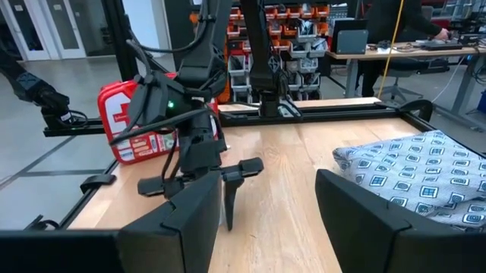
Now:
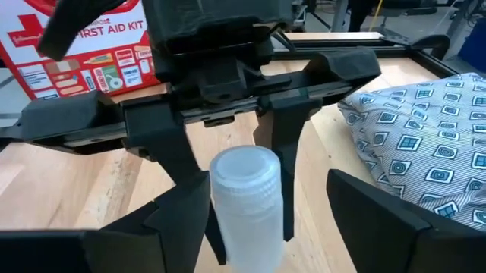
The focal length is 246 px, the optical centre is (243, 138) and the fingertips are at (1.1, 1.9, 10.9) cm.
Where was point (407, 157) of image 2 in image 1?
[376, 190]
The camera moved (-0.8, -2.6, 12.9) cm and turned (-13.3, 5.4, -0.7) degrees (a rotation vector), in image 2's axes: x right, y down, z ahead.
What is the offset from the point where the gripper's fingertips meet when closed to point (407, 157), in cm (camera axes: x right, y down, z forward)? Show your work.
Same point in image 1: (376, 190)
Lens distortion: small
With the camera's turn undone = (376, 190) rotated by (13.3, -5.4, 0.7) degrees = (345, 132)
Disparity in x = 345 - 407 = -62 px
Pixels from centre = 345 - 243 = 102 px
Depth = (focal length · move right - pixels from centre · move ahead) / disparity = (246 · (-0.8) - 102 · 12.9) / (-62) = (-196.8 - 1315.8) / (-62) = -1512.6 / (-62) = 24.4 cm
Right of the camera ≈ 16.4 cm
Down from the camera ≈ 1.9 cm
From the fingertips = (right, down, depth) - fingertips = (16.4, 1.9, 24.4) - (1.1, 1.9, 10.9) = (15.3, 0.0, 13.5) cm
Between the fingers? no
